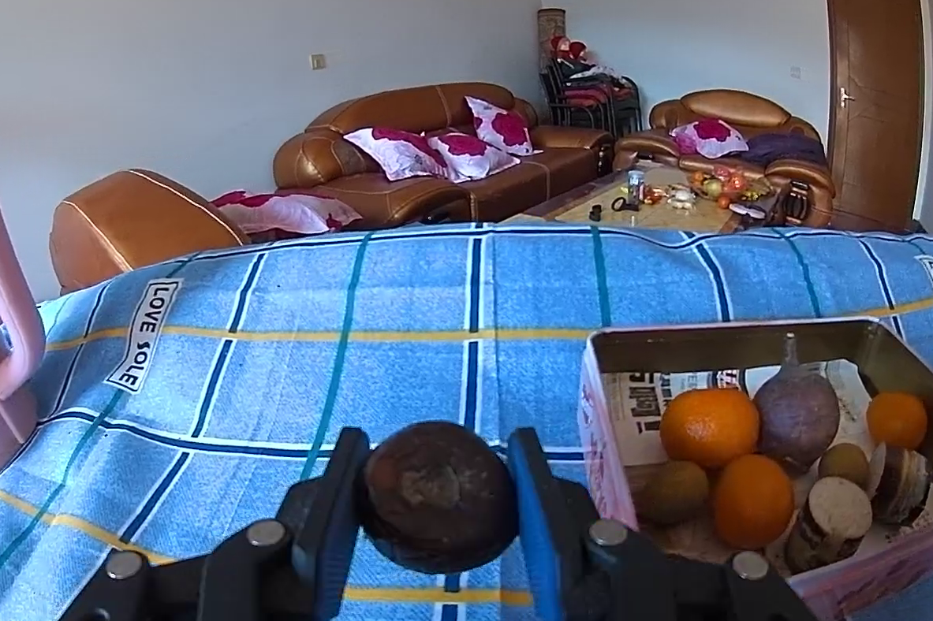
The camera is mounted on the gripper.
Prompt: Measured side to side, is the dark round fruit at pixel (x=435, y=490) larger than 7 centimeters?
Response: no

Prompt: how far away is the dark round fruit at pixel (x=435, y=490) from the camera in this shot
Measure in centimeters.
Response: 9.8

